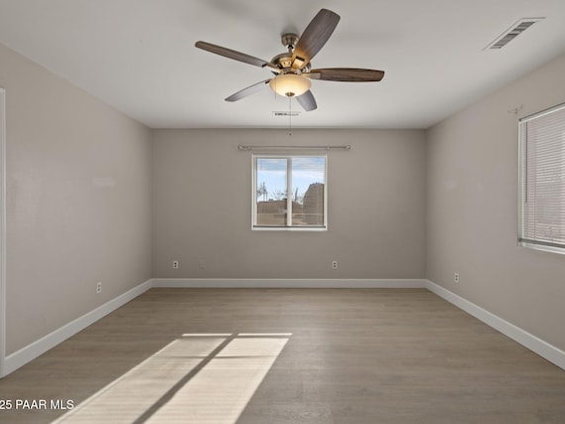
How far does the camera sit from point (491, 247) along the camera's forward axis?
345cm

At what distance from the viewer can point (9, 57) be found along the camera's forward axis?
2.55 m

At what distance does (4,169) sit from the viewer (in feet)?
8.13

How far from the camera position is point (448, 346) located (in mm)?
2957

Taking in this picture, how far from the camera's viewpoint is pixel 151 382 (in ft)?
7.86

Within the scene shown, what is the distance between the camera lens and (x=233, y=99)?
2.86 m

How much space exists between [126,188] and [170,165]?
0.92m

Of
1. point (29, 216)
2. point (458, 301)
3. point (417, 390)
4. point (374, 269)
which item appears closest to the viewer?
point (417, 390)

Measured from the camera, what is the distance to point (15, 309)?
103 inches

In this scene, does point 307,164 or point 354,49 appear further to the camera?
point 307,164

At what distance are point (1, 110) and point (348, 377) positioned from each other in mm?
3172

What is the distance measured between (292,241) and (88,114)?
309 centimetres

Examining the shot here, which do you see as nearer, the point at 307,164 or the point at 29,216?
the point at 29,216

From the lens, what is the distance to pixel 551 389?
2.22 m

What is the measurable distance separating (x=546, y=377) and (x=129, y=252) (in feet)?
14.9

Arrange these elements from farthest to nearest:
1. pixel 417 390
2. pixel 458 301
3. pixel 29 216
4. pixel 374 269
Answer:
pixel 374 269, pixel 458 301, pixel 29 216, pixel 417 390

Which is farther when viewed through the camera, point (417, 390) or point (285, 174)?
point (285, 174)

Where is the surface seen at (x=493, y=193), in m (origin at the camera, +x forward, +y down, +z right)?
(3.41, -0.20, 2.21)

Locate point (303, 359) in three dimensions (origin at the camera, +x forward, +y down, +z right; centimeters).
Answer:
(271, 121, 17)

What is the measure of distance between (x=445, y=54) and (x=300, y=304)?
3136 mm

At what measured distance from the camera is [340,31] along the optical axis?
2256 millimetres

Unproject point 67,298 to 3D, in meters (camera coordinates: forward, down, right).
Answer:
(3.21, 0.82, -2.04)

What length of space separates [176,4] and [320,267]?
3.96m
